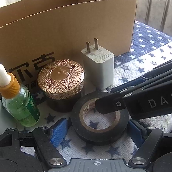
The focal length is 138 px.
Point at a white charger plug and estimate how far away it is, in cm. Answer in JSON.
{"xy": [99, 62], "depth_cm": 15.6}
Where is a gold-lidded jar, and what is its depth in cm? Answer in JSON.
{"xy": [61, 81], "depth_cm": 14.9}
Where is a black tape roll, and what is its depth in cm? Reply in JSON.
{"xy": [100, 134], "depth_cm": 12.3}
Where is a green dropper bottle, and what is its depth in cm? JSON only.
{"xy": [19, 107], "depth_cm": 12.6}
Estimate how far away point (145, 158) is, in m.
0.060
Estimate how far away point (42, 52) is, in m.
0.177
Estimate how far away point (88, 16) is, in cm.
17.5
